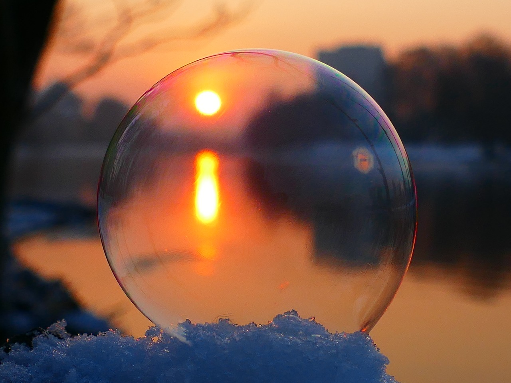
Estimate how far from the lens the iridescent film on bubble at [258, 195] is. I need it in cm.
It's 22.1 centimeters away.
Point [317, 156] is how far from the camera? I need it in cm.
Maybe 22.4 centimeters.
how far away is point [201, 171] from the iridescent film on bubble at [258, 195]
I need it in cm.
Around 1.6 centimeters.
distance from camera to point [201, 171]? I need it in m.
Approximately 0.224 meters.
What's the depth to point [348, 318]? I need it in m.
Close to 0.230 meters.
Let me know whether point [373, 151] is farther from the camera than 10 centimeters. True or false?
true
